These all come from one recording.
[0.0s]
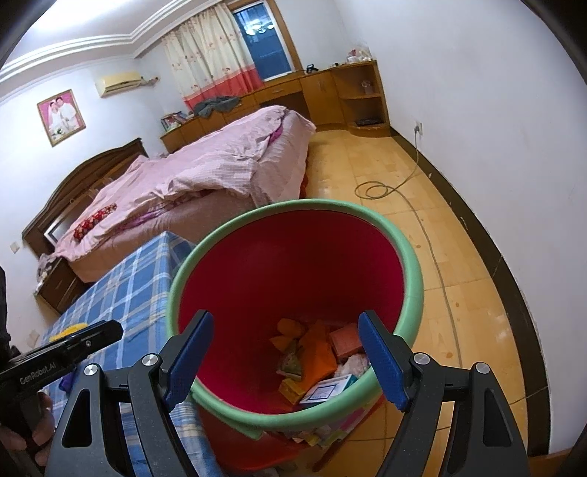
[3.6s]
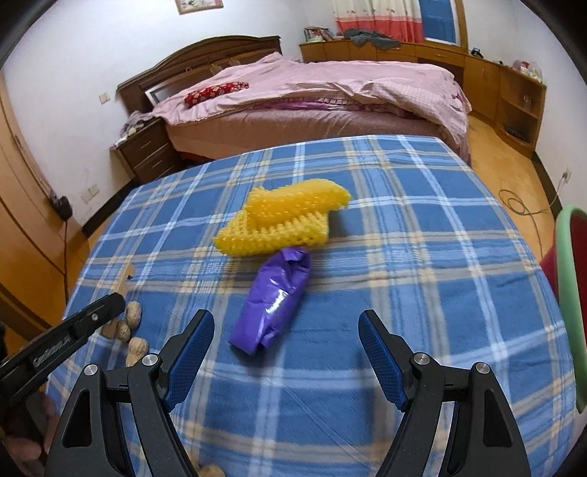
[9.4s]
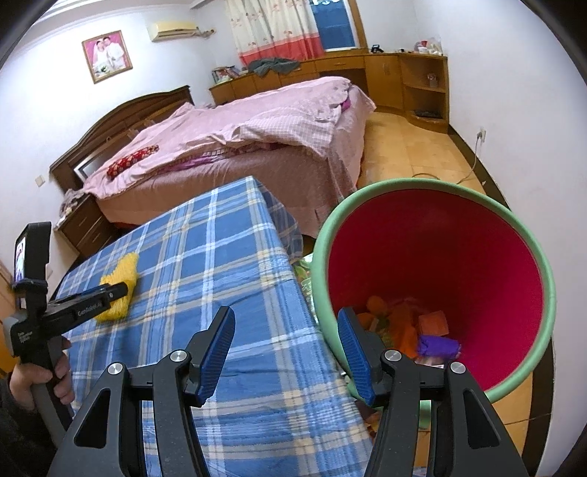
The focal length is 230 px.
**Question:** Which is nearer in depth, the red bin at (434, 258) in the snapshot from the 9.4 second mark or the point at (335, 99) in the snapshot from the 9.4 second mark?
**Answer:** The red bin at (434, 258) in the snapshot from the 9.4 second mark

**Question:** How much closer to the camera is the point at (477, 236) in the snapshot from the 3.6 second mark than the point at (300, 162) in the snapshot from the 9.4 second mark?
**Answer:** 55.9 cm

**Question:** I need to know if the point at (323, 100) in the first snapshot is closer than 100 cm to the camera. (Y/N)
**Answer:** N

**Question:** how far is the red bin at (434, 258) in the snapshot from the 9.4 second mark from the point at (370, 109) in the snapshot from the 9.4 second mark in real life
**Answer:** 207.0 cm

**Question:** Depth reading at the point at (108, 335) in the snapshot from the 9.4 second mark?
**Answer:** 20.4 cm

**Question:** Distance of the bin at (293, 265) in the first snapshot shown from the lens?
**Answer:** 32.0 cm

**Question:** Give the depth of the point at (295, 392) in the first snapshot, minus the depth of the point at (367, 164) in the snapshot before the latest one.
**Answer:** 4.7 cm

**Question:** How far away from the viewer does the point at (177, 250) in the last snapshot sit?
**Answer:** 29.3 cm

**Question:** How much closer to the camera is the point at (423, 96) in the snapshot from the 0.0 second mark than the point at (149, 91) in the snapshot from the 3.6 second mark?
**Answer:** 40.8 cm

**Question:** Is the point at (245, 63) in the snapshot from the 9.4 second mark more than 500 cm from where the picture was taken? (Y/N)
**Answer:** N

